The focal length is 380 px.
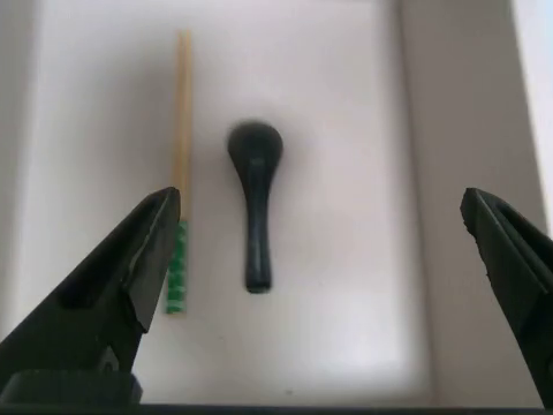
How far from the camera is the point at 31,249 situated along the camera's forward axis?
0.936 feet

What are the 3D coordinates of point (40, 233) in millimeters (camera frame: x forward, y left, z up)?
(284, 174, -19)

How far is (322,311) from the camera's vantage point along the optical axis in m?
0.296

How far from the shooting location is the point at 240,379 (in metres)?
0.289

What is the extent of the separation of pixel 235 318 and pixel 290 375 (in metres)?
0.063

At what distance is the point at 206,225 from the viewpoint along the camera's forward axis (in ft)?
0.956

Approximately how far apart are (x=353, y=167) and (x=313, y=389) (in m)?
0.175

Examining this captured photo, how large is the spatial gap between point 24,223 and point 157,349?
0.137 meters

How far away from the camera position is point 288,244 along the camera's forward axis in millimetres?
293

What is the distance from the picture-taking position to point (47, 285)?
0.929 feet

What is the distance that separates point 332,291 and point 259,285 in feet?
0.192

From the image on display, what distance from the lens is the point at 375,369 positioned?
0.982 feet

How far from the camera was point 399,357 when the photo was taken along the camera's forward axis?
299mm

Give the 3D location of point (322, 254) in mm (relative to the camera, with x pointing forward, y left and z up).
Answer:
(290, -35, -36)

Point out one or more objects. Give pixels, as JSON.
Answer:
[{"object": "spoon", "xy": [254, 196]}]
